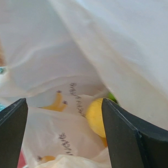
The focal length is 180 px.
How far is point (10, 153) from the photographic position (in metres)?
0.100

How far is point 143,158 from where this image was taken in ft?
0.234

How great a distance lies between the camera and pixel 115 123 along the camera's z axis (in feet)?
0.358

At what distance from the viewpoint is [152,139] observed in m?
0.066

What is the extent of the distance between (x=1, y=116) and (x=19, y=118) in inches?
0.85

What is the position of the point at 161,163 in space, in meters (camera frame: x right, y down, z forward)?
(0.025, 0.026, 0.060)

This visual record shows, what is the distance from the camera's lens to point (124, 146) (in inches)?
3.66

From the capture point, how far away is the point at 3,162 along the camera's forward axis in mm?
90

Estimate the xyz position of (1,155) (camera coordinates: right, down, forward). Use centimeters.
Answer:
(-4.3, 3.7, 8.7)

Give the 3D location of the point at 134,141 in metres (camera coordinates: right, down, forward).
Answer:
(0.022, 0.025, 0.080)

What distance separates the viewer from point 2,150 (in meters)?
0.088

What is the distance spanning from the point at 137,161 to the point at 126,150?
0.014 meters

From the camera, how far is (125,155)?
92 millimetres

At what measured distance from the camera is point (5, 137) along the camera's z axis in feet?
0.302
